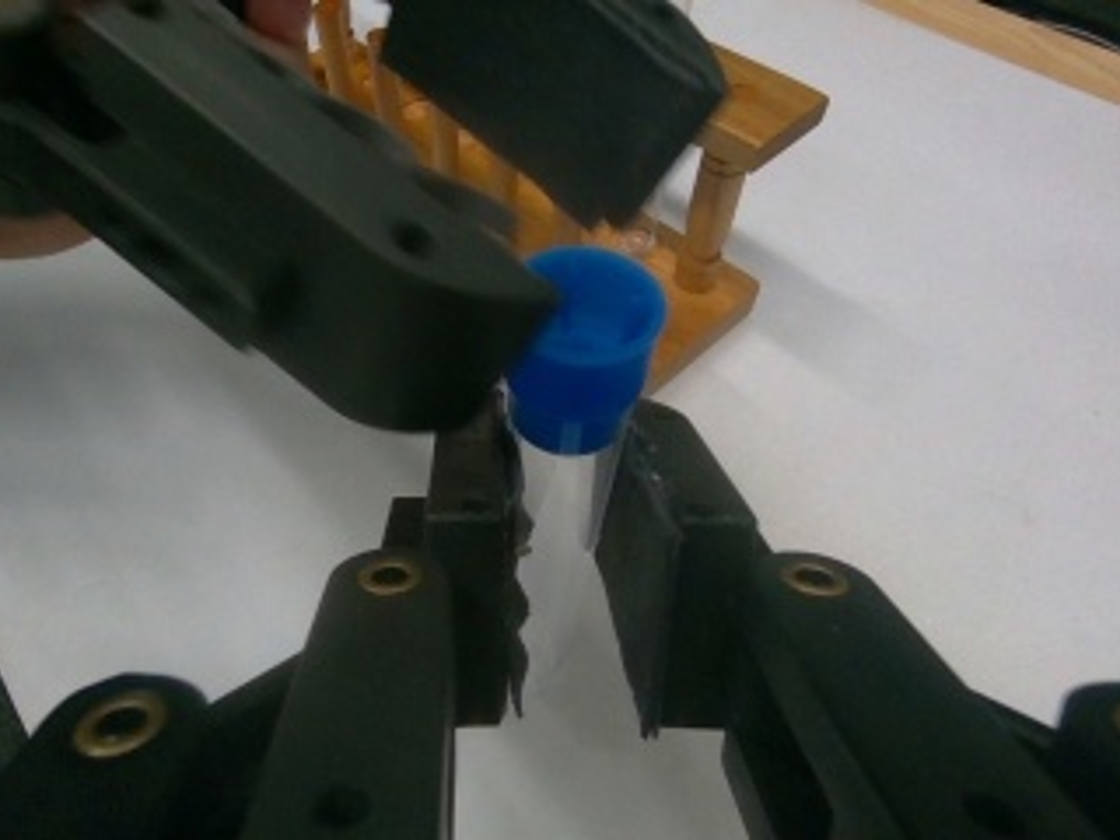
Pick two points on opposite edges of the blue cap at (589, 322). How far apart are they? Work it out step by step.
True span ≈ 2.0 cm
Edges: (569, 454), (601, 251)
Span in the image = √((601 − 569)² + (454 − 251)²) = 206 px
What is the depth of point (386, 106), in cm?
27.8
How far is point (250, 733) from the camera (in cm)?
6.4
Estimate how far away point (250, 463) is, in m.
0.242
